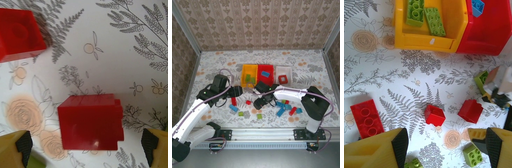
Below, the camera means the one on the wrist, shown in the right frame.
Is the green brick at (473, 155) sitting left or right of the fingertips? Right
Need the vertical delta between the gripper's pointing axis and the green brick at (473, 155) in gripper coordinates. 18.4 centimeters down
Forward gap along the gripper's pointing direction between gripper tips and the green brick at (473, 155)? 12.0 centimeters
